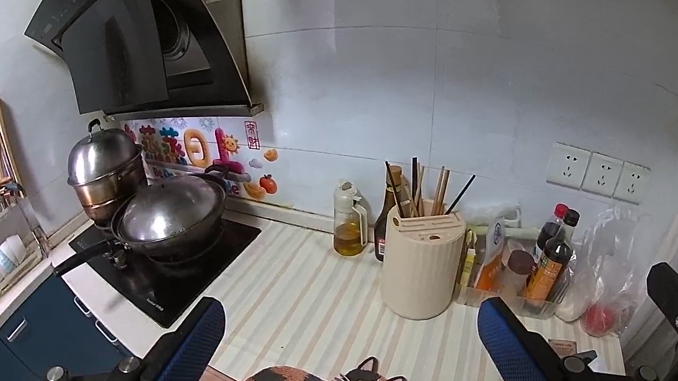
Tapping the lidded wok on its right side as the camera sees it: will that move the lidded wok away from the oil dispenser?
=> yes
If the arm picks up objects in order from the left of the image to the right, which does it grab first, the oil dispenser or the lidded wok?
=> the lidded wok
